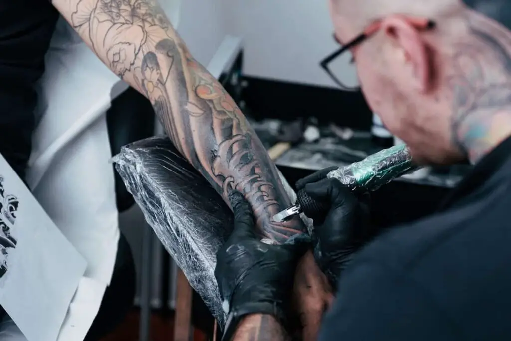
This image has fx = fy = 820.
**Question:** Say the depth of the spot at <88, 213>. In millimetres, please. Leave out the unit.
**Answer:** 1341

**Question:** Say the depth of the black nitrile glove @ <338, 224>. In millimetres, please. Leave out the unit.
**Answer:** 1049

**Question:** Say the depth of the eyeglasses. In millimetres, please. Leave out the unit.
**Answer:** 882

**Question:** Say the depth of the tattoo machine grip. In millimetres, please. Leave out the unit.
**Answer:** 1104

